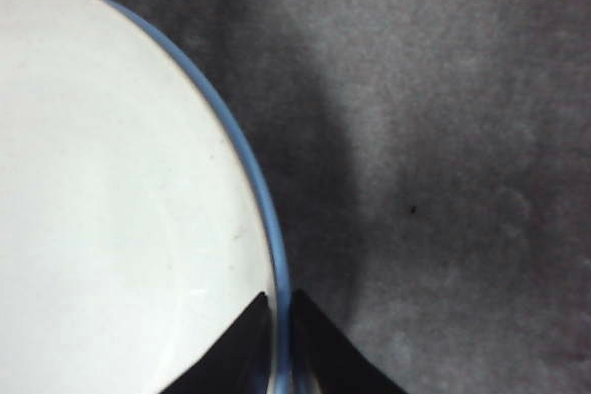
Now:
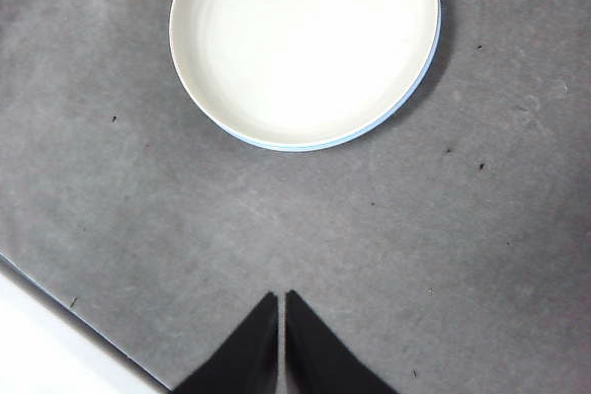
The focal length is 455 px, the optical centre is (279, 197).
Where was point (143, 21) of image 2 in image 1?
out of view
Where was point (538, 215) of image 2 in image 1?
out of view
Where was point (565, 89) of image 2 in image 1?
out of view
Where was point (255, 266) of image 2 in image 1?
out of view
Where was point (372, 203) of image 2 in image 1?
out of view
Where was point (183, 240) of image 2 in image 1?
out of view
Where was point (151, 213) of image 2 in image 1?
out of view
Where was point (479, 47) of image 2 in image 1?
[409, 211]
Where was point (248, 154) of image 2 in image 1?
out of view
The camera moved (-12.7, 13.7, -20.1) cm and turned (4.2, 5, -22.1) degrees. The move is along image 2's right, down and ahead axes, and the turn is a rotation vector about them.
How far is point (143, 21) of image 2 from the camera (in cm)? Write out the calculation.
Same point in image 1: out of view, so can't triangulate
Estimated depth ≈ 41.7 cm
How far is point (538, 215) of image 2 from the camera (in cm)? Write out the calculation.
Same point in image 1: out of view, so can't triangulate
Estimated depth ≈ 30.2 cm
